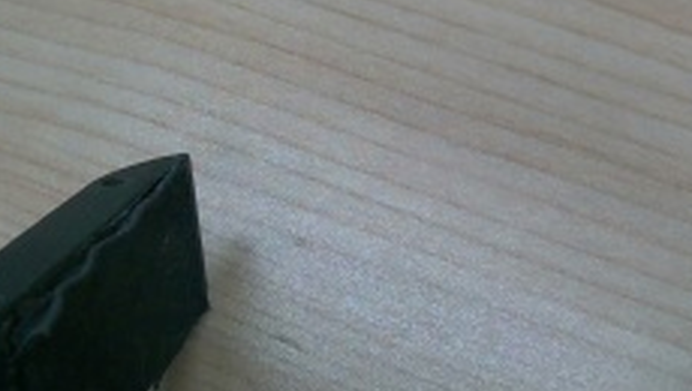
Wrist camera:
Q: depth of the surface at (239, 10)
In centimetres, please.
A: ~12.1 centimetres
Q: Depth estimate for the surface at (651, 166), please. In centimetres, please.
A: ~9.8 centimetres
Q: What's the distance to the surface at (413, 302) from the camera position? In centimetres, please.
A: ~9.6 centimetres
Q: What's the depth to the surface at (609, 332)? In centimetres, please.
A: ~9.0 centimetres
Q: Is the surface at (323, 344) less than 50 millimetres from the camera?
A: no
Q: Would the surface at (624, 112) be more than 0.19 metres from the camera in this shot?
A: no
